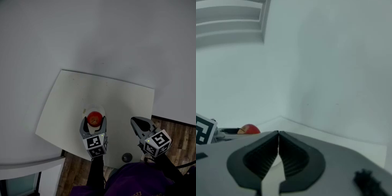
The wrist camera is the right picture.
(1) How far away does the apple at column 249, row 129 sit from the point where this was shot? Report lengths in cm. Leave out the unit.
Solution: 22
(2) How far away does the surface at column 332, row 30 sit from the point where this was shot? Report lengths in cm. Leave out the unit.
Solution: 26
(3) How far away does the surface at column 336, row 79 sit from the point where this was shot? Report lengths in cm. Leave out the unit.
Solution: 32
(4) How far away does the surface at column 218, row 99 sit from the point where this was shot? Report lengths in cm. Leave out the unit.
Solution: 48
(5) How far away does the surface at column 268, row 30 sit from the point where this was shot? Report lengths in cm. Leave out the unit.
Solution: 58
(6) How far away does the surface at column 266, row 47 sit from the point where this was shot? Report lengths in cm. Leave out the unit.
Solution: 69
